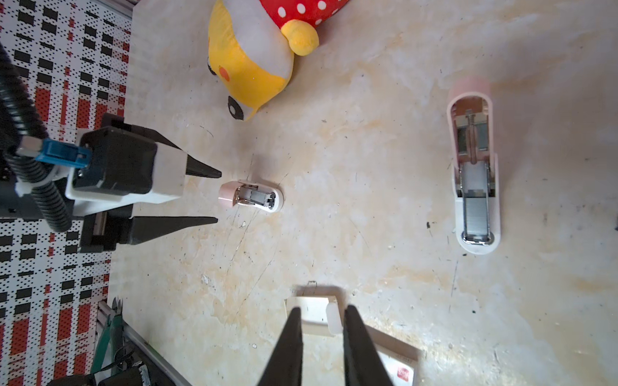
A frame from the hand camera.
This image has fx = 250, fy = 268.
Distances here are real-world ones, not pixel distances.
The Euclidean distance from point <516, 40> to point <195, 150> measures 42.8 cm.
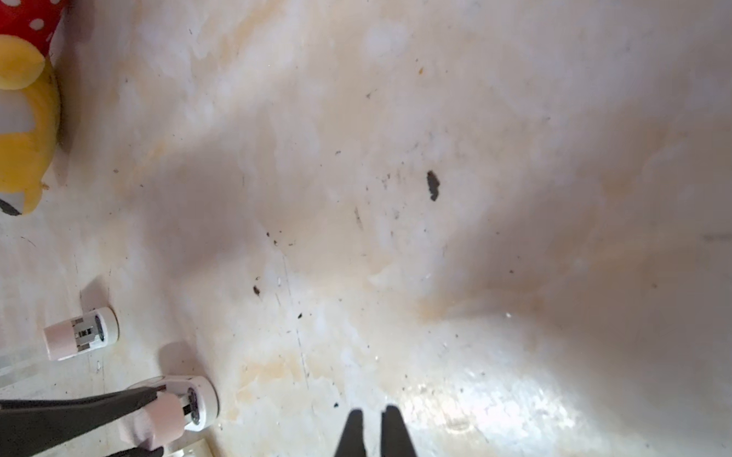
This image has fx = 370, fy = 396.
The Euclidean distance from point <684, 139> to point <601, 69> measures 2.4 cm.
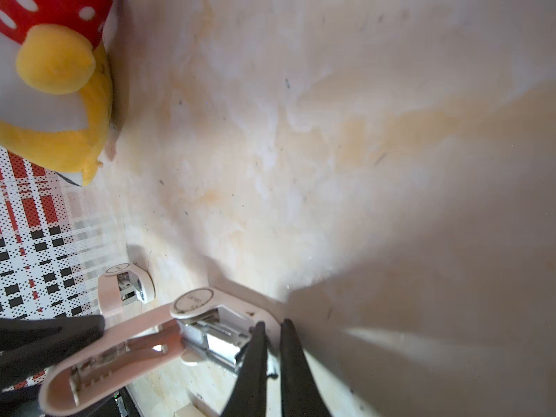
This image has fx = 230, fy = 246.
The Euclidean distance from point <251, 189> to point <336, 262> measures 4.2 cm.
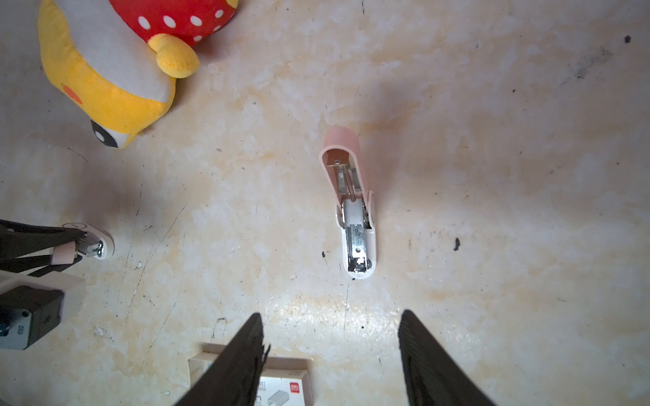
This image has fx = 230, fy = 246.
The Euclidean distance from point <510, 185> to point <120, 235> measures 40.6 cm.
